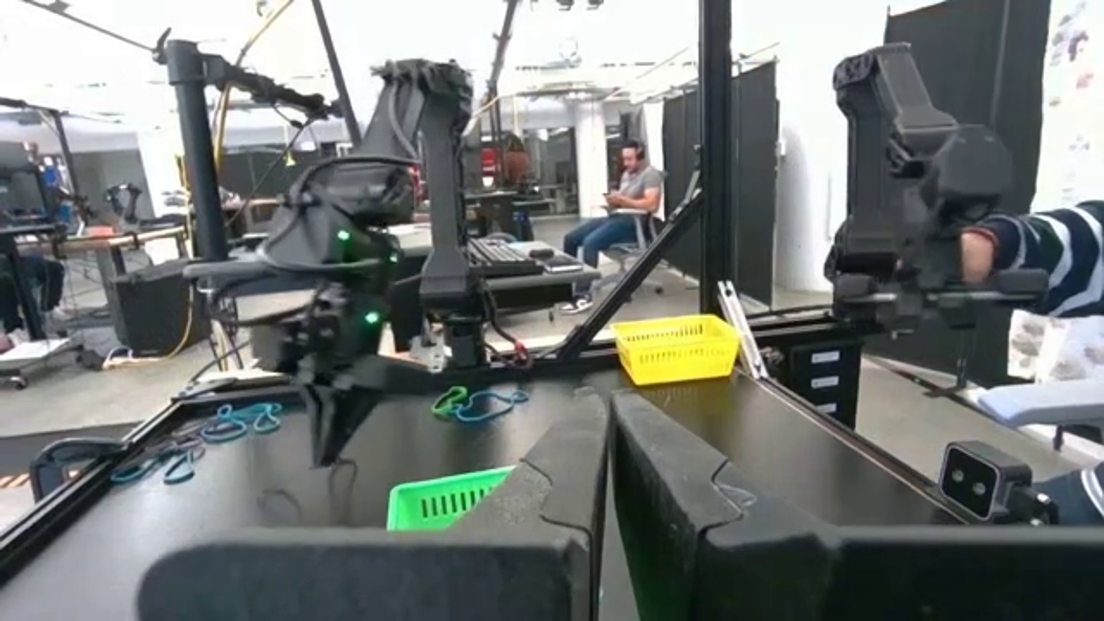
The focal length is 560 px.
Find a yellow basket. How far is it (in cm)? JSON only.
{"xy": [677, 347], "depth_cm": 70.5}
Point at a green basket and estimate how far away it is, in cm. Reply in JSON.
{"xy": [426, 502], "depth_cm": 40.4}
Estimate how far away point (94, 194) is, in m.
4.016
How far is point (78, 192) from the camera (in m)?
3.883
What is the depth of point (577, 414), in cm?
9.3
